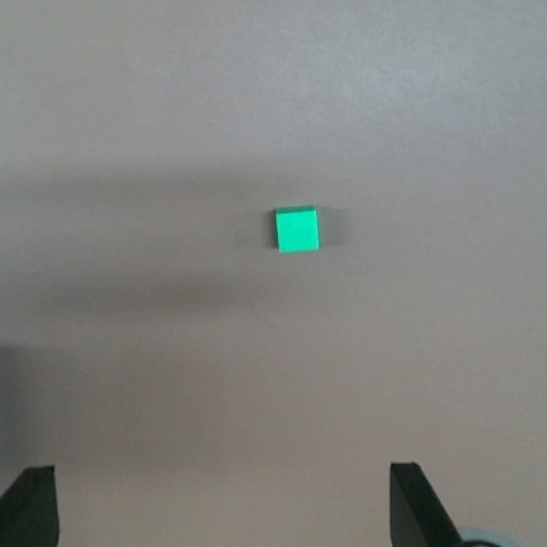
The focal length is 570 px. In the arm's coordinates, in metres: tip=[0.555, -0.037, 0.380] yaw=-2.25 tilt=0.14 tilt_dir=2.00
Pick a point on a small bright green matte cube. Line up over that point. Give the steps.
Small bright green matte cube: at (297, 223)
Spot straight below the gripper: (271, 233)
Offset right in the image ≈ 0.024 m
Offset up in the image ≈ 0.014 m
Image right, in the arm's axes = (cos(yaw), sin(yaw)) = (cos(-2.25), sin(-2.25)) = (-0.628, -0.778)
Image up, in the arm's axes = (-sin(yaw), cos(yaw)) = (0.778, -0.628)
Move = offset right · image right + offset up · image up = 0.024 · (-0.628, -0.778) + 0.014 · (0.778, -0.628) = (-0.004, -0.027) m
Goal = tip + move = (0.555, -0.037) + (-0.004, -0.027) = (0.551, -0.064) m
Distance to move = √((-0.004)² + (-0.027)²) = 0.027 m
Lined up to begin with (within 0.02 m)? 0.027 ≥ 0.02, so no
